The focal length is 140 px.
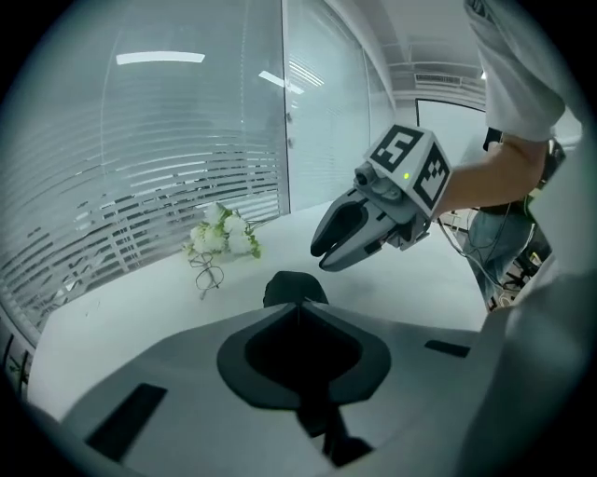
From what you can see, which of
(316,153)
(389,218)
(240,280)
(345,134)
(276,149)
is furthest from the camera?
(345,134)

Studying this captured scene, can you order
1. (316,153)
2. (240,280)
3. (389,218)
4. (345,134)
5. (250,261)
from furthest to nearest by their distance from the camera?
(345,134)
(316,153)
(250,261)
(240,280)
(389,218)

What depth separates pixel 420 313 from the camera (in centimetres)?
14.7

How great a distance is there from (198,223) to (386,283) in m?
0.447

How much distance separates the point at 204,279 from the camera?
222 mm

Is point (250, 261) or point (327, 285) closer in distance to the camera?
point (327, 285)

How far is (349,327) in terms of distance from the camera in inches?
2.56

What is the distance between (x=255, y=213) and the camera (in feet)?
1.523

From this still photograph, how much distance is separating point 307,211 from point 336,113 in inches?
26.90

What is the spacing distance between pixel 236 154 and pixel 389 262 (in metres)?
0.490

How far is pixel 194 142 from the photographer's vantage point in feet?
0.889

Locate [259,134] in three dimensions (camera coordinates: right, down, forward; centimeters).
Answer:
(-12.8, -34.0, 39.9)

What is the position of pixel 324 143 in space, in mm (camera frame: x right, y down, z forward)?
(135, -489, 656)

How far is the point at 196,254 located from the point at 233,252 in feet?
0.379

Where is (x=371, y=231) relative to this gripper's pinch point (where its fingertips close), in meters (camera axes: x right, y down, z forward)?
(0.071, -0.059, 0.032)

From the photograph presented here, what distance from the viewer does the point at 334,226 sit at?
0.196 m

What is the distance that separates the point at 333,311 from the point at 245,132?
0.501 m

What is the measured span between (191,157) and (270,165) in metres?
0.259

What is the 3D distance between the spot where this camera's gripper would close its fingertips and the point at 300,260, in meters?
0.166

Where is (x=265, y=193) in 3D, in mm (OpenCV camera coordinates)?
(-116, -153, 476)

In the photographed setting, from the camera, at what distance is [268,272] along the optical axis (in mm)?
244

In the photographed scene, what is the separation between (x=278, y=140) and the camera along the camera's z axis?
1.500 ft

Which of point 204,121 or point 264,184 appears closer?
point 204,121

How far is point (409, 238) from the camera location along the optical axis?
135 mm

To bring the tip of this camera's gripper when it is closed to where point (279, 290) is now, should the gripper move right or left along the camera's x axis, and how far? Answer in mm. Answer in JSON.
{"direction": "left", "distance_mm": 28}

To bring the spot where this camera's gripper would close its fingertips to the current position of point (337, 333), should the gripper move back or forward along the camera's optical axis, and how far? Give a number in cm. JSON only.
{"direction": "back", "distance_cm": 4.5}
